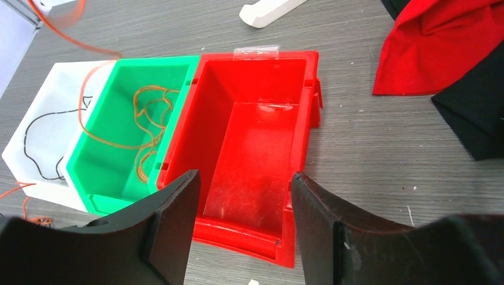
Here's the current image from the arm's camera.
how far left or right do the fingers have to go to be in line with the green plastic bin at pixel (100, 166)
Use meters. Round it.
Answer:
Roughly 0.17 m left.
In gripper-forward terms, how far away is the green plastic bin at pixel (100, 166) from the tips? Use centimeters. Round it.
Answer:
About 9 cm along the axis.
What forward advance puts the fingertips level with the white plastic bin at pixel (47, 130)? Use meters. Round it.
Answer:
0.14 m along the approach axis.
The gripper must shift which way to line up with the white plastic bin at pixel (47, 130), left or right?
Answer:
left
